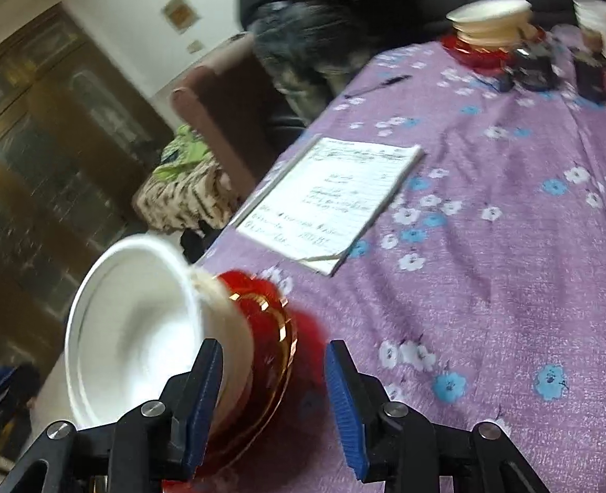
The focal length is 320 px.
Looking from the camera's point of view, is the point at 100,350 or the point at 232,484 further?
the point at 100,350

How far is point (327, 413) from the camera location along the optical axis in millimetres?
199

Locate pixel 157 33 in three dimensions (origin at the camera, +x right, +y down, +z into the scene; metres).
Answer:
(-1.169, -1.846, 2.114)

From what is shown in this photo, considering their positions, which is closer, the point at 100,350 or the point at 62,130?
the point at 100,350

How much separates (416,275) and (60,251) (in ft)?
9.98

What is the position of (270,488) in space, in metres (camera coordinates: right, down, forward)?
(-0.018, 0.159, 0.170)

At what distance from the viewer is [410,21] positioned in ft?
3.74

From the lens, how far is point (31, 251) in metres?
2.09

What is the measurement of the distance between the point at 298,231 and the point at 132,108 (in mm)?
3220

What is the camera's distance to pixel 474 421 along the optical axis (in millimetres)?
151

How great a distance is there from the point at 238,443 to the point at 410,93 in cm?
51.5

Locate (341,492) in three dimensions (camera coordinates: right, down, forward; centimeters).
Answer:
(2.8, 14.8, 15.5)

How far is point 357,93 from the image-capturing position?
53.7cm

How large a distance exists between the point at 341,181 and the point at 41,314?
9.951 ft

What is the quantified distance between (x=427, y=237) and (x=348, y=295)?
8.5 cm

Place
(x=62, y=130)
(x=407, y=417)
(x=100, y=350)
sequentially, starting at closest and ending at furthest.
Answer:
(x=407, y=417) < (x=100, y=350) < (x=62, y=130)

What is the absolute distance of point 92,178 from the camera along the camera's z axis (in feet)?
8.21

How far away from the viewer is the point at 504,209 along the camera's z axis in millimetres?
239

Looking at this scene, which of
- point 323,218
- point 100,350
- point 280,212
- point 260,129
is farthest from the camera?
point 260,129

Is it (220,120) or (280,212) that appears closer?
(280,212)

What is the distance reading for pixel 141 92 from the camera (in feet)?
9.07

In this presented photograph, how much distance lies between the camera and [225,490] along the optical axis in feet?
0.58

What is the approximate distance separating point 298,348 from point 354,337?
4.7 centimetres
